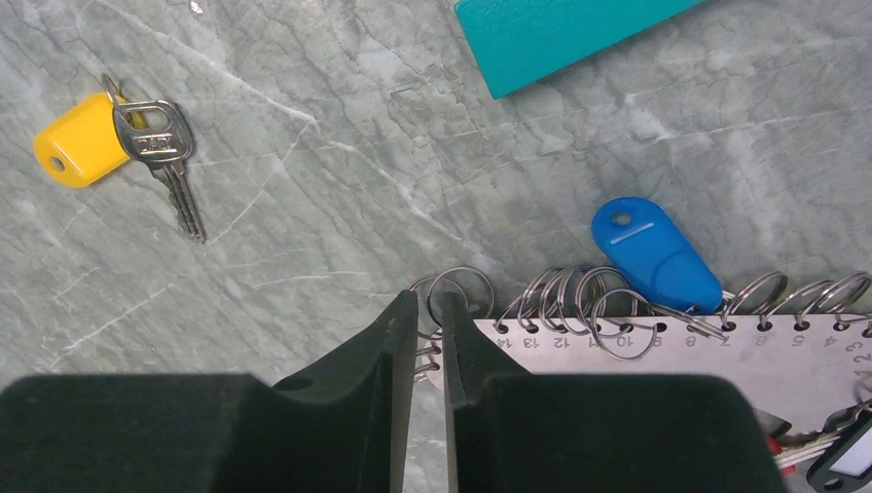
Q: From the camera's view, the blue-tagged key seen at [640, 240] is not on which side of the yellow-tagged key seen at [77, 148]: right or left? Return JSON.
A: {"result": "left"}
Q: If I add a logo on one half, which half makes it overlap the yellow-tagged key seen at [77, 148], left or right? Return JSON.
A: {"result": "left"}
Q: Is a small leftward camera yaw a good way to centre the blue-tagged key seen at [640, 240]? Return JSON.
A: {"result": "no"}
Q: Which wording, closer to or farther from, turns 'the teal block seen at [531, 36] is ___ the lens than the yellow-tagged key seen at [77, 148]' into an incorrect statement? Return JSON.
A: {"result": "farther from"}
